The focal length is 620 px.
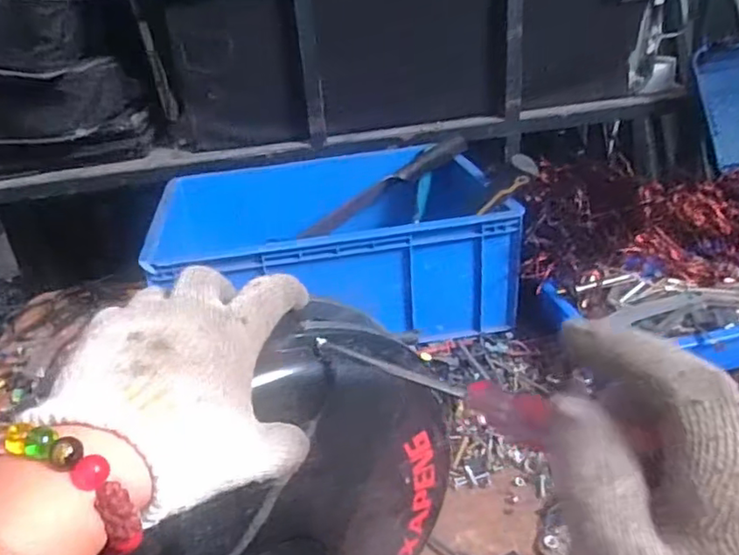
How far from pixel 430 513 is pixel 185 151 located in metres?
0.97

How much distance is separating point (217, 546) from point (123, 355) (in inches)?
5.32

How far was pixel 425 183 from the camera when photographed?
40.57 inches

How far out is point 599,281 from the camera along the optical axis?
0.77 m

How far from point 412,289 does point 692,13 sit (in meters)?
0.91

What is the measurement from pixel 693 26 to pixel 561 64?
0.28 meters

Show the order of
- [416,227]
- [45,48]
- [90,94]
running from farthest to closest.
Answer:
1. [90,94]
2. [45,48]
3. [416,227]

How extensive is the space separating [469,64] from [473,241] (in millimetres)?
522

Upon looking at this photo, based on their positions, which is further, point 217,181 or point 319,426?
point 217,181

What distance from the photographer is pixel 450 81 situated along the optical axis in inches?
46.48

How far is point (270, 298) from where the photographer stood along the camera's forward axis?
314 mm

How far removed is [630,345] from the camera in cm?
21.5

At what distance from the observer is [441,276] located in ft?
2.63

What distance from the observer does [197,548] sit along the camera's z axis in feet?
1.08

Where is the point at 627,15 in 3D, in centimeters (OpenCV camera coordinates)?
(46.9, -47.9, 116.5)

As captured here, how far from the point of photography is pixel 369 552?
0.43 m

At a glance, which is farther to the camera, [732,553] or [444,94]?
[444,94]

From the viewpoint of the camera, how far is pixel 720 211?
826mm

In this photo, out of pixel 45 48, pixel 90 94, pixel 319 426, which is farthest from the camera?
pixel 90 94

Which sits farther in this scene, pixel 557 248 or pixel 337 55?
pixel 337 55

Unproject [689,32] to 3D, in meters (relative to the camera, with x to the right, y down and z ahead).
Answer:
(0.631, -0.484, 1.270)

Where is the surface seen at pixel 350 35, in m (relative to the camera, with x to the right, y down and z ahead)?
(-0.036, -0.436, 1.114)

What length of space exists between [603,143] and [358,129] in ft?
2.27
